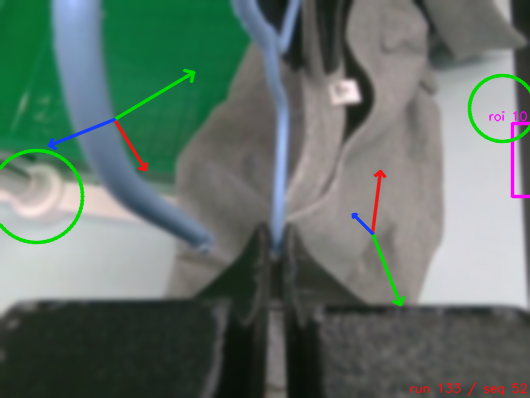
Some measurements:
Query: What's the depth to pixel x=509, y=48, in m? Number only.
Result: 0.342
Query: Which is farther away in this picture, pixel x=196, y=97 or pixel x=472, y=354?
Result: pixel x=196, y=97
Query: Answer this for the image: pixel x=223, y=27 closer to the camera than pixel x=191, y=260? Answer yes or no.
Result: No.
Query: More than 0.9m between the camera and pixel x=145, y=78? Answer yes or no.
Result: No.
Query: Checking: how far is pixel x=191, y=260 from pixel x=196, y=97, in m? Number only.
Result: 0.177
